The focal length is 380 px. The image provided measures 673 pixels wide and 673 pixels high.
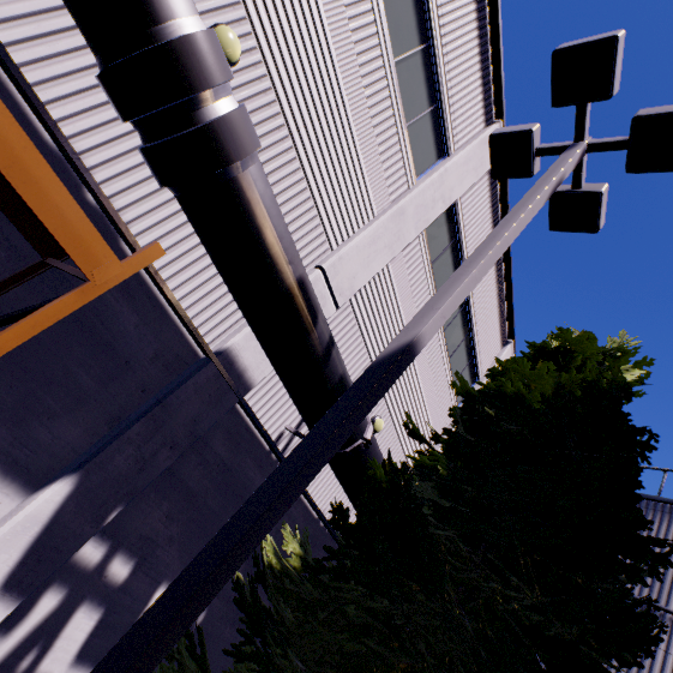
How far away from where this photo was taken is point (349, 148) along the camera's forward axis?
23.0 feet

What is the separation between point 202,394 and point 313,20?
19.5 ft

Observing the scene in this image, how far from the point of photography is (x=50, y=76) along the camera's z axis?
3.94 metres

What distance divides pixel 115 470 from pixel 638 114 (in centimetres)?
794

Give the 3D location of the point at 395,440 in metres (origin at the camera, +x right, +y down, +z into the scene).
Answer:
(1.65, 2.90, 10.67)

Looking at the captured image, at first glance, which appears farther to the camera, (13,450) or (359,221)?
(359,221)

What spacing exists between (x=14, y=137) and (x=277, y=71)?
4334mm

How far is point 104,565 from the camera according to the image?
5546 mm

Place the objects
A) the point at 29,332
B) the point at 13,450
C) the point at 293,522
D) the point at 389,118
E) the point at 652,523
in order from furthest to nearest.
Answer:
the point at 293,522 → the point at 389,118 → the point at 13,450 → the point at 652,523 → the point at 29,332

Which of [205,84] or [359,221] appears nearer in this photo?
[205,84]

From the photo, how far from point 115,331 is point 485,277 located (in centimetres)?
1083

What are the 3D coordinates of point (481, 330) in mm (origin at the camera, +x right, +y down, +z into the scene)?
(4998, -207, 13151)

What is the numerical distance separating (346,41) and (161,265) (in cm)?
488

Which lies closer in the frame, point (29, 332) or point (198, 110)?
point (29, 332)

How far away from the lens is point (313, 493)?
8615mm

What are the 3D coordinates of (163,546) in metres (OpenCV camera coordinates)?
(-2.76, 3.37, 6.17)

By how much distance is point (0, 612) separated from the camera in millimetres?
4550

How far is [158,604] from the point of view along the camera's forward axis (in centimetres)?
213

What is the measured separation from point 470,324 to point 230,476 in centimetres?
891

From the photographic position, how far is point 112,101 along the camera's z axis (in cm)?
357

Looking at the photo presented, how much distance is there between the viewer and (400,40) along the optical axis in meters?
7.47

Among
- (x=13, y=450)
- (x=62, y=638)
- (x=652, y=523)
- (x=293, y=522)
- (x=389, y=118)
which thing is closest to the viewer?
(x=652, y=523)

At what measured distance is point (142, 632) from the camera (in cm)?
204
